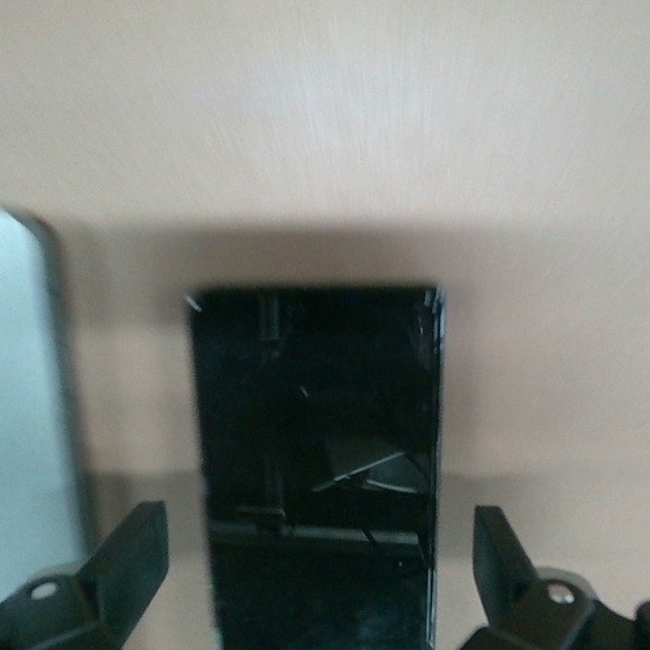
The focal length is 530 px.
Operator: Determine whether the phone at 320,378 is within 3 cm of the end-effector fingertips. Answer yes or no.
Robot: No.
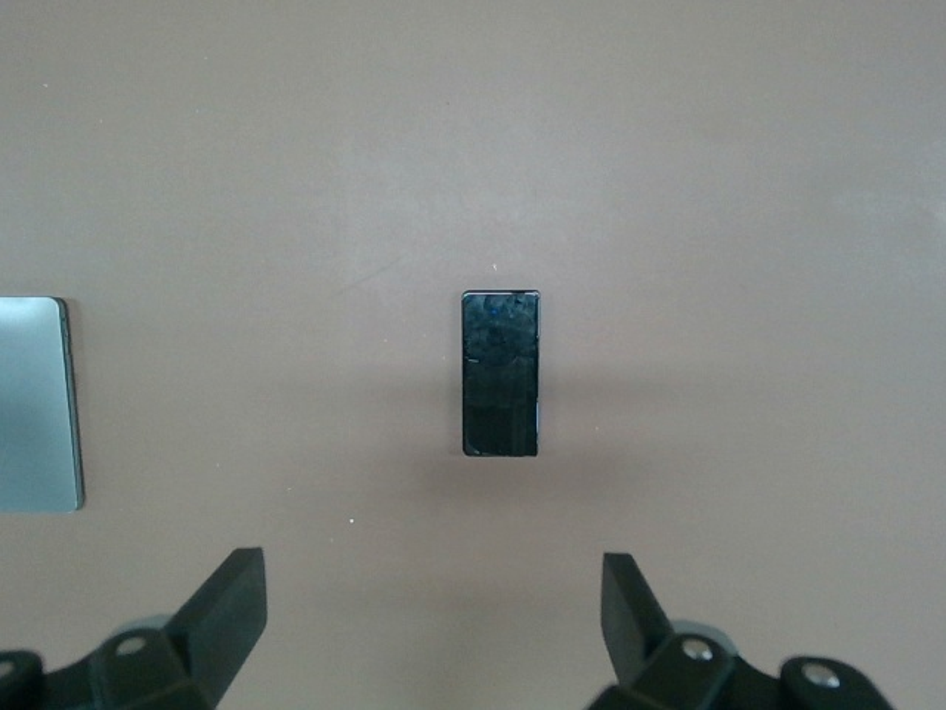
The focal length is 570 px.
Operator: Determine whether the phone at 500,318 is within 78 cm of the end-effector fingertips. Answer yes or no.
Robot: Yes.
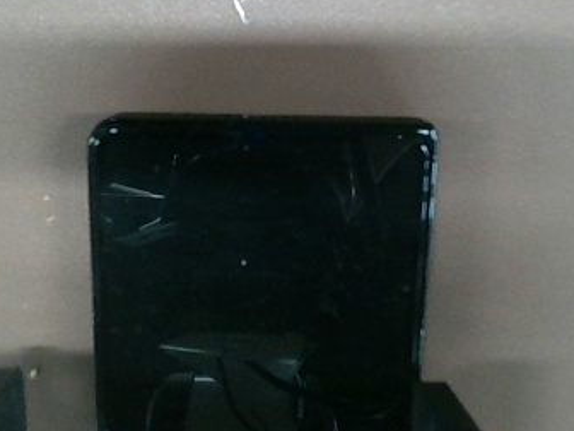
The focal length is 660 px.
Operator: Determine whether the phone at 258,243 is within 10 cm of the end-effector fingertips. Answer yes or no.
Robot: Yes.
